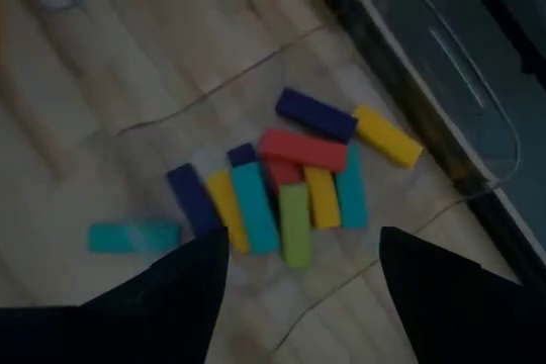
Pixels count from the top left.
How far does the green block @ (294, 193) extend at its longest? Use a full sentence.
The span of the green block @ (294, 193) along its longest direction is 0.072m.
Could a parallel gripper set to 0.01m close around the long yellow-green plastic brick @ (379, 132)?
no
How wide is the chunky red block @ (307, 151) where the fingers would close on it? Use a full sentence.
Side to side, the width of the chunky red block @ (307, 151) is about 0.025m.
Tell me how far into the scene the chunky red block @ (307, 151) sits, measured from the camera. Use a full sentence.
From the lens, the chunky red block @ (307, 151) is about 0.286m away.
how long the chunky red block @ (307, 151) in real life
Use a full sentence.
The longest measurement of the chunky red block @ (307, 151) is around 0.077m.
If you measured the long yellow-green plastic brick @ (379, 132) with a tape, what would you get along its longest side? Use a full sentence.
At full length, the long yellow-green plastic brick @ (379, 132) measures close to 0.074m.
